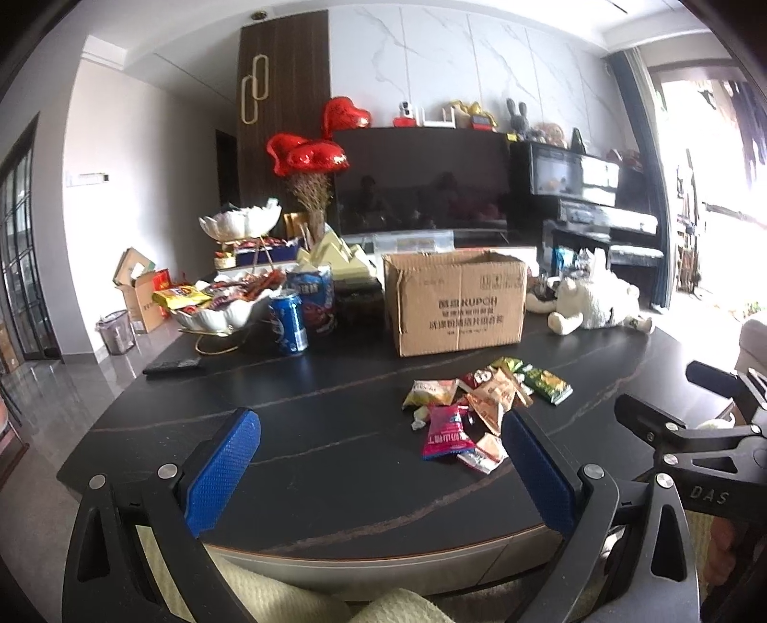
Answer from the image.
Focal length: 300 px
Input: How long is it, the blue can @ (288, 327), in centimetres?
Output: 11.2
Input: From where this photo was taken, how far away is the white plush toy @ (598, 301), in centimetres?
Output: 50.2
Input: need distance the remote @ (156, 368) to the white plush toy @ (598, 301)
Give it in centimetres.
Output: 92.6
